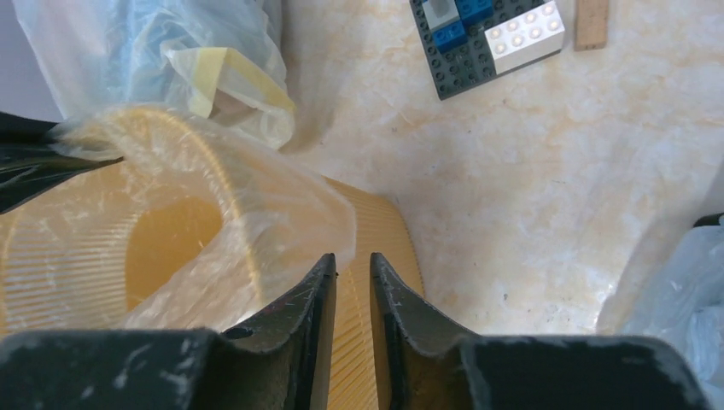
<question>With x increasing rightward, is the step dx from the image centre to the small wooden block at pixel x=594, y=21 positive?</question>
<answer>yes</answer>
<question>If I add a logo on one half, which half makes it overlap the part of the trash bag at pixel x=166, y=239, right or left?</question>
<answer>left</answer>
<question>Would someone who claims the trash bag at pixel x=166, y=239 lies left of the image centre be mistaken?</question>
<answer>no</answer>
